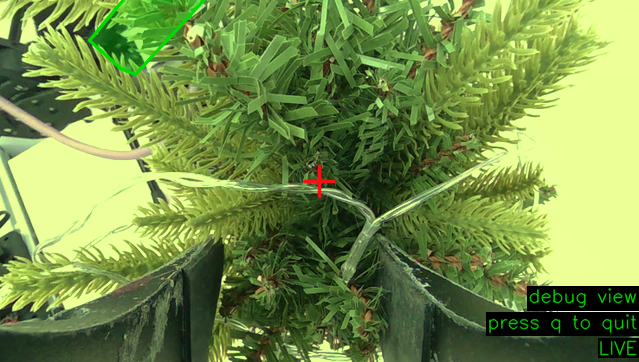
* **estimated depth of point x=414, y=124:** 11.6 cm
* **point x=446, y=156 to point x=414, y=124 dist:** 2.0 cm
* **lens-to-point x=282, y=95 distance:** 10.8 cm
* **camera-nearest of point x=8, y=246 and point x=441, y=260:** point x=441, y=260
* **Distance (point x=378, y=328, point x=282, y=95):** 8.1 cm
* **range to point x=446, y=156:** 12.7 cm
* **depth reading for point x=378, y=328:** 12.3 cm
